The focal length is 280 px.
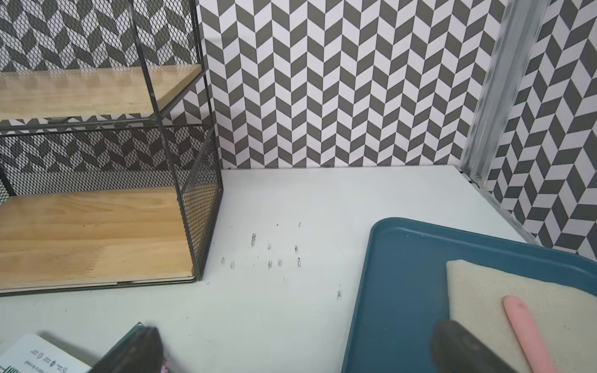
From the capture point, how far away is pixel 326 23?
39.8cm

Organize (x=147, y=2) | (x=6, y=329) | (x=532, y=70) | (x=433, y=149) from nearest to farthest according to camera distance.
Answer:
(x=6, y=329)
(x=147, y=2)
(x=532, y=70)
(x=433, y=149)

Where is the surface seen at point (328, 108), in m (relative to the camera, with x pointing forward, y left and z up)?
(0.461, -0.047, 0.120)

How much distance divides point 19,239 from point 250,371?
29.0 centimetres

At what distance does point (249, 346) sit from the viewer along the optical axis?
9.10 inches

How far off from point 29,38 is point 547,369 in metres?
0.663

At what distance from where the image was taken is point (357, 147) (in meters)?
0.498

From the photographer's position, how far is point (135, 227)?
1.012ft

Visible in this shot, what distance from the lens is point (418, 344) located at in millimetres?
234

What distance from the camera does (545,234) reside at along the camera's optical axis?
417 mm

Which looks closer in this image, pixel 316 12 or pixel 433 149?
pixel 316 12

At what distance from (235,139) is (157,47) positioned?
176 millimetres

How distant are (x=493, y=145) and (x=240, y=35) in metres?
0.432

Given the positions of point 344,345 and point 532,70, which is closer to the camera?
point 344,345

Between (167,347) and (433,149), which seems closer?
(167,347)

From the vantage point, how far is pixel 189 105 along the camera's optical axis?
1.449ft

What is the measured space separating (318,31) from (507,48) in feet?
0.883

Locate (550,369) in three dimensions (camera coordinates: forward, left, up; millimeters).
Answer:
(212, -163, -111)

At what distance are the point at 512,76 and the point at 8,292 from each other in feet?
2.174

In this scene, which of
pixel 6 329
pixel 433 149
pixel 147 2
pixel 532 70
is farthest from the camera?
pixel 433 149

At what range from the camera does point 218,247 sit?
1.041ft

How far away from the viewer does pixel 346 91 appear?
1.476ft

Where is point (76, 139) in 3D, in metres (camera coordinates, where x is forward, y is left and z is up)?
(0.443, 0.384, 0.076)
